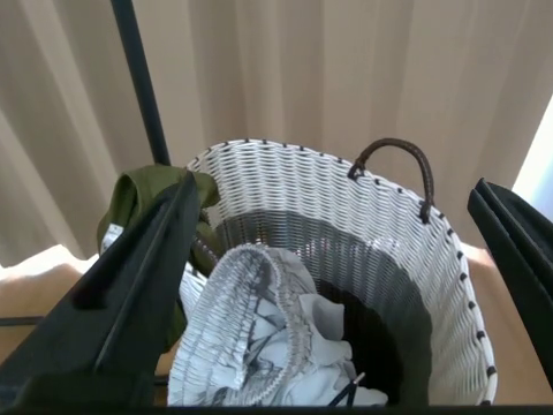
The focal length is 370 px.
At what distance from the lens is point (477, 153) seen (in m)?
0.863

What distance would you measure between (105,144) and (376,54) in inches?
23.08

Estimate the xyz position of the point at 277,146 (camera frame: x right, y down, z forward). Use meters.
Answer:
(0.002, -0.095, 0.599)

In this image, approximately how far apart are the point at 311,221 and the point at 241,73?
31.9 centimetres

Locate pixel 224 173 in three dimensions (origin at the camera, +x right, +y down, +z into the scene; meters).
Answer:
(-0.088, -0.058, 0.654)

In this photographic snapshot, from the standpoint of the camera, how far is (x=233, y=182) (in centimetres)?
66.9

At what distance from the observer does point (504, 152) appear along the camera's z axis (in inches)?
32.16

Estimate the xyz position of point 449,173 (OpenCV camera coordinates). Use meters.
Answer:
(0.436, -0.085, 0.910)

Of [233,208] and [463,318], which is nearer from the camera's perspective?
[463,318]

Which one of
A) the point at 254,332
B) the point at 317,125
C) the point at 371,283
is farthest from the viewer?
the point at 317,125

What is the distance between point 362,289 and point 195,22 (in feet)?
1.799

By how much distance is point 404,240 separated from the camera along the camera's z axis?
52.0 cm

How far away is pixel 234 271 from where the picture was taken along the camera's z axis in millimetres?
307

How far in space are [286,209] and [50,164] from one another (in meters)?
0.509

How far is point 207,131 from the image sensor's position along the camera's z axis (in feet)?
2.630

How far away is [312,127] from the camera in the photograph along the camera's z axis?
822 mm

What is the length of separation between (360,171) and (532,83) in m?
0.485

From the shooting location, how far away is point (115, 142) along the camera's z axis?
803 millimetres

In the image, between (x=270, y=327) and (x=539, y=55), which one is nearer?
(x=270, y=327)

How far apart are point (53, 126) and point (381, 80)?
0.667m

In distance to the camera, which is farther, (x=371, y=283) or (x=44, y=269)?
(x=44, y=269)

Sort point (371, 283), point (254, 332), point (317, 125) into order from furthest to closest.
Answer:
point (317, 125), point (371, 283), point (254, 332)

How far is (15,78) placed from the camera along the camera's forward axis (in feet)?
2.278
